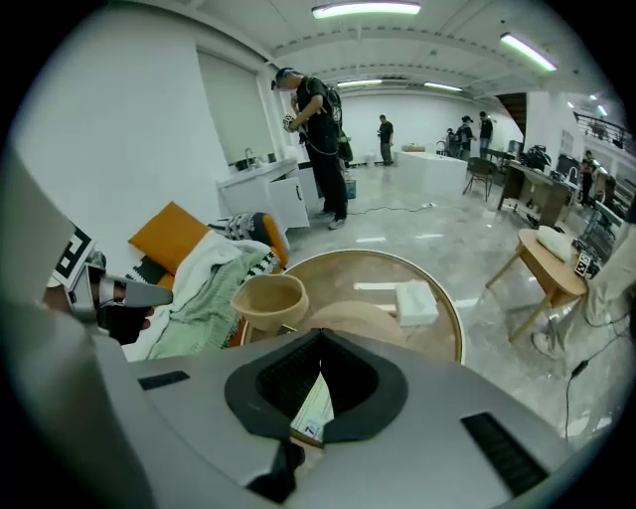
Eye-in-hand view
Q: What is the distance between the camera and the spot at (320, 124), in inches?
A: about 44.3 in
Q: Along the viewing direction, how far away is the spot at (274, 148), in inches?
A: about 94.4 in
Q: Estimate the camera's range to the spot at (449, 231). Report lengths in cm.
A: about 127.2 cm
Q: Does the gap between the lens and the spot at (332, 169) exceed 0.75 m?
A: yes
